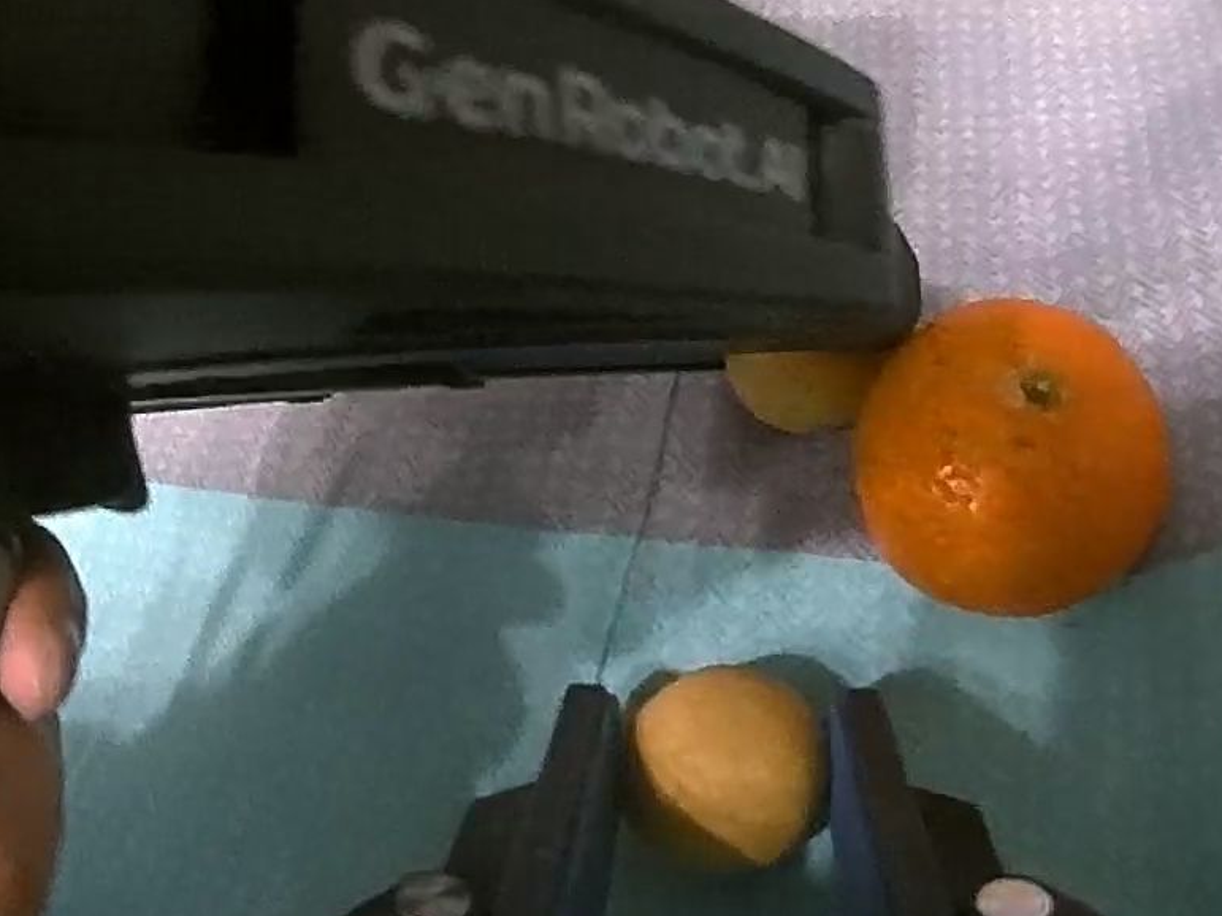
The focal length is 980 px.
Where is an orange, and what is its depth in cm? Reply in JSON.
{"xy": [1007, 442], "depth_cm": 10.9}
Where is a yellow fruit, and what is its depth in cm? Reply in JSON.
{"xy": [725, 742], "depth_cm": 10.7}
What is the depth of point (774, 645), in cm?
13.6
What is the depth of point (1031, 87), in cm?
17.0
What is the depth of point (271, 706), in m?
0.141
